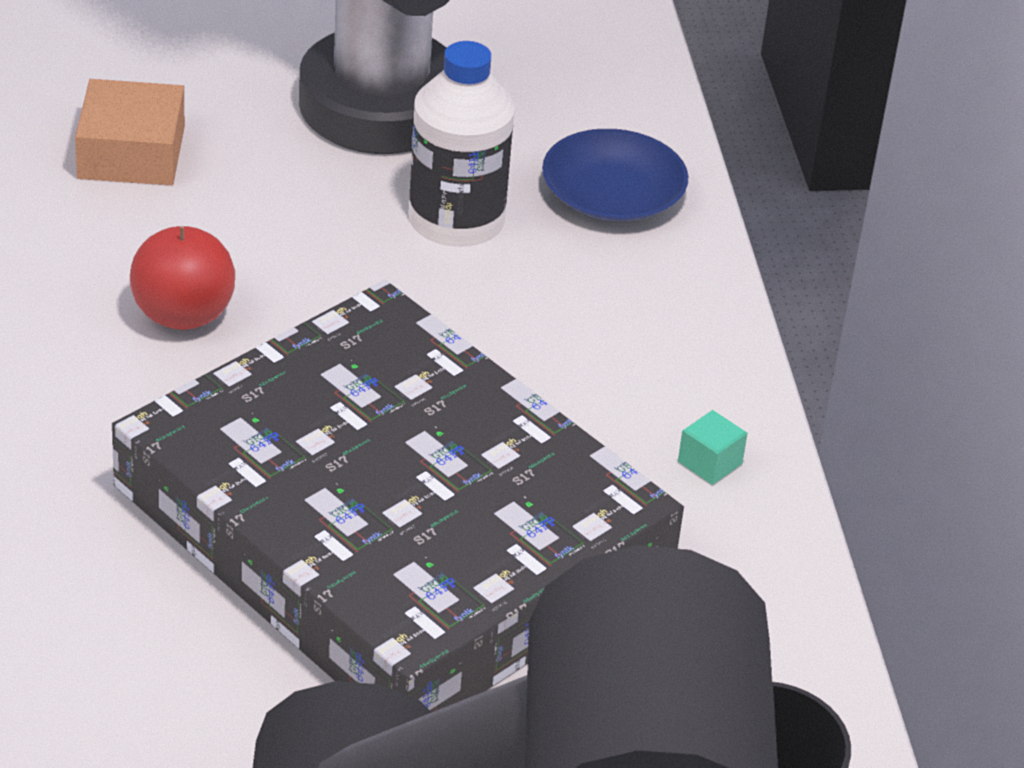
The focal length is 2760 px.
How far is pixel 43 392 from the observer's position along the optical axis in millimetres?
1693

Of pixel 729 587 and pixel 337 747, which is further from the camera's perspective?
pixel 337 747

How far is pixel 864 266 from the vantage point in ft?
8.33

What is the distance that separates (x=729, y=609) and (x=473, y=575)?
16.86 inches

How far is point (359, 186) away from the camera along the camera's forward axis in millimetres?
1869

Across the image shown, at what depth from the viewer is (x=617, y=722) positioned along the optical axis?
1059 mm

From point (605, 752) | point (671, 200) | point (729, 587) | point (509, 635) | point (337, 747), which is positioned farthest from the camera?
point (671, 200)

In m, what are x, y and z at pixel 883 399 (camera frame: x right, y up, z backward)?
(0.336, -0.014, -2.494)

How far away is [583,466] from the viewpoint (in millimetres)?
1601

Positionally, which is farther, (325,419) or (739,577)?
(325,419)

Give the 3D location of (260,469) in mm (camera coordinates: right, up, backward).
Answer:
(-144, -49, -1580)

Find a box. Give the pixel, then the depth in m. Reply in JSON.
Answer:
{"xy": [130, 132], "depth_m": 1.836}

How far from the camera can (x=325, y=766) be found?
1.34 meters

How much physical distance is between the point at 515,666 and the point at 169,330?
0.35 metres

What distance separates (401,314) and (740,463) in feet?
0.74

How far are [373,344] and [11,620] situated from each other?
27.9 cm

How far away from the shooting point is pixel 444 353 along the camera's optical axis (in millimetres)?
1667

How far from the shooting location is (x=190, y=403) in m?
1.62
